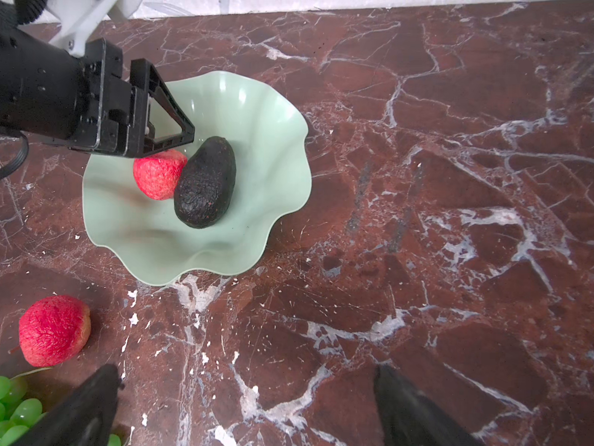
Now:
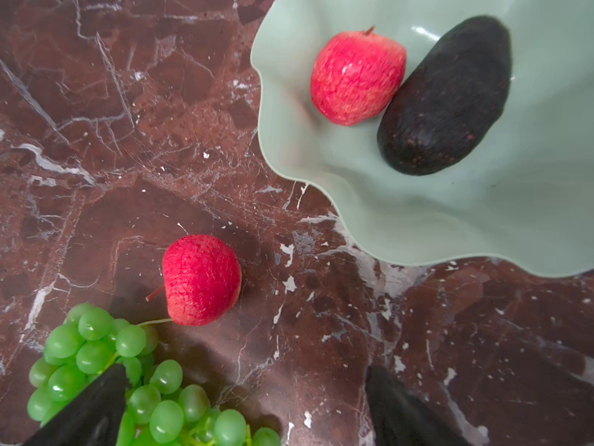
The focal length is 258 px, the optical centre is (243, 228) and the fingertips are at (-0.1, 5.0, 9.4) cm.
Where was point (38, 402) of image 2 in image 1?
out of view
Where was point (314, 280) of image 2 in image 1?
[150, 312]
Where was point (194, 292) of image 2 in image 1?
[38, 335]
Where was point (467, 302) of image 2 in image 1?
[244, 303]
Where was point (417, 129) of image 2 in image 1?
[181, 203]
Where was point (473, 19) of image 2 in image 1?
[209, 138]
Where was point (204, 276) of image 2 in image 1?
[46, 322]
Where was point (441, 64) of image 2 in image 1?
[189, 165]
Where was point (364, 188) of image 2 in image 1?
[176, 240]
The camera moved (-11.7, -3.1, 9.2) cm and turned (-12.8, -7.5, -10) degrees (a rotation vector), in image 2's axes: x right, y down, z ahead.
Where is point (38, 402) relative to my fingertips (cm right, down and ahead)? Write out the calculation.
In image 1: out of view, so can't triangulate
Depth by eye ≈ 15.6 cm
Right of the camera ≈ -12.4 cm
Down from the camera ≈ 9.9 cm
Offset = (right, down, depth) − fingertips = (-12.4, 9.9, 15.6) − (-0.1, 5.0, 9.4) = (-12.3, 4.9, 6.2) cm
Between the fingers? no
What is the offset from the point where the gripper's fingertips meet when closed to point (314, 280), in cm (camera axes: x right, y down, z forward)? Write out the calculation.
In image 1: (150, 312)
Lens distortion: small
Without the rotation = (150, 312) rotated by (12.8, 7.5, 10) degrees = (182, 237)
Shift in x = 182 − 314 = -132 px
Pixels from centre = 182 − 243 = -61 px
Depth = (focal length × move right − pixels from centre × move ahead) ÷ shift = (258 × (-11.7) − (-61) × 9.2) ÷ (-132) = (-3018.6 − (-561.2)) ÷ (-132) = -2457.4 ÷ (-132) = 18.6 cm
Right of the camera ≈ 5.1 cm
Down from the camera ≈ 3.5 cm
Offset = (right, down, depth) − fingertips = (5.1, 3.5, 18.6) − (-0.1, 5.0, 9.4) = (5.2, -1.5, 9.2) cm
Between the fingers? no
